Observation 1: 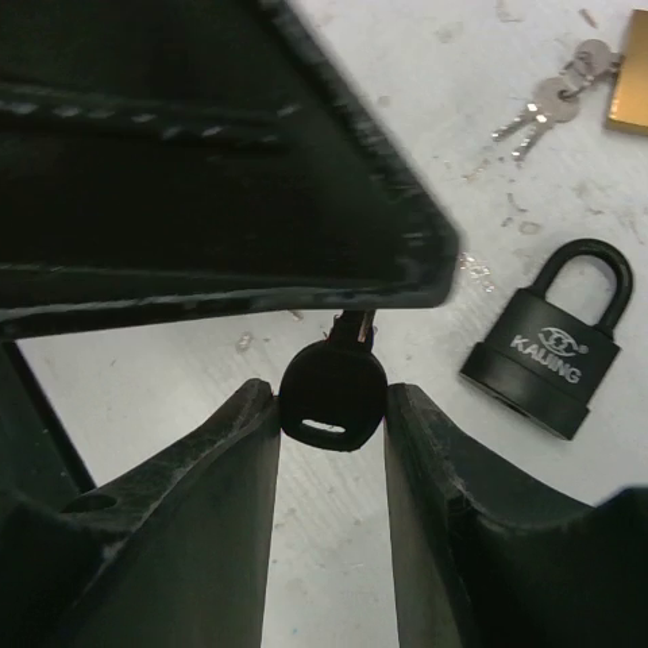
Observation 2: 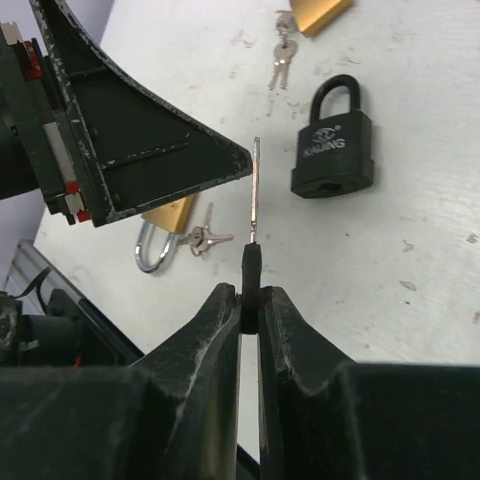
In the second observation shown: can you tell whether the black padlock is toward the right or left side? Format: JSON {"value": "right"}
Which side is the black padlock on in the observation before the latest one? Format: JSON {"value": "right"}
